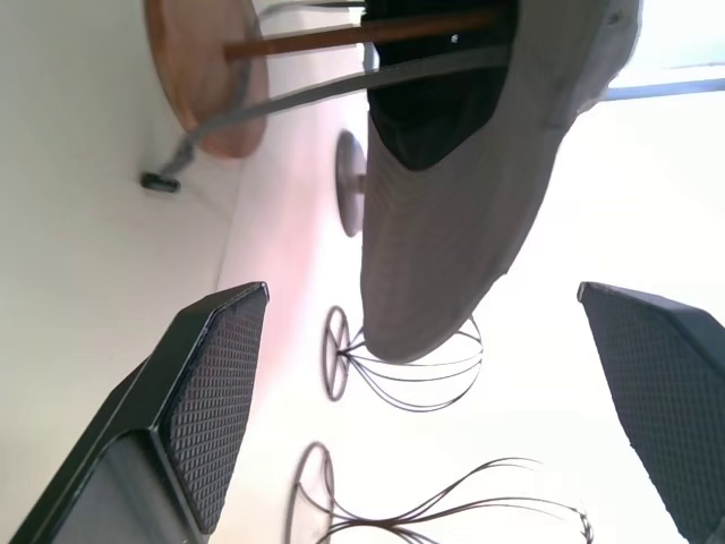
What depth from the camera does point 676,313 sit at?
76 millimetres

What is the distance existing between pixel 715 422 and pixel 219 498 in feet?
0.257

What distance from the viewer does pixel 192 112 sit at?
223 millimetres

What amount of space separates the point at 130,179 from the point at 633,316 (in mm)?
182

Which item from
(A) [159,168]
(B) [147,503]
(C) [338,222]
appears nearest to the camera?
(B) [147,503]

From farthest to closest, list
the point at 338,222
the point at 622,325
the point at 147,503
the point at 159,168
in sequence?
the point at 338,222
the point at 159,168
the point at 622,325
the point at 147,503

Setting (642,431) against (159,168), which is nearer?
(642,431)

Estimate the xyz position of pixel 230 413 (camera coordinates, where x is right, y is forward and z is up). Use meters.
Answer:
(-0.023, 0.080, -0.025)

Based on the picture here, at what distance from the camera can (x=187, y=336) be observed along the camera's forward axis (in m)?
0.071

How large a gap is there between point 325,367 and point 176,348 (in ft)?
1.387

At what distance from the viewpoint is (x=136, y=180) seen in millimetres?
186

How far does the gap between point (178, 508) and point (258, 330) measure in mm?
40

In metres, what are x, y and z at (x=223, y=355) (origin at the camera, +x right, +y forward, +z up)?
(-0.023, 0.076, -0.014)

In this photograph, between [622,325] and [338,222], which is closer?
[622,325]

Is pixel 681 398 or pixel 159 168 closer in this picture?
pixel 681 398

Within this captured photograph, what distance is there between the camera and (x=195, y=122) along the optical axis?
0.226 meters

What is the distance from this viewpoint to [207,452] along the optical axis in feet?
0.231

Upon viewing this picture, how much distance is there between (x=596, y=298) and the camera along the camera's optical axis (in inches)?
3.97

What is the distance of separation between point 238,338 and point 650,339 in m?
0.076

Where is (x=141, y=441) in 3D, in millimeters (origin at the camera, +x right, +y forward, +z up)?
(-28, 57, -22)

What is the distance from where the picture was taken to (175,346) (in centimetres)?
6.9

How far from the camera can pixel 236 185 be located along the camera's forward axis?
278mm
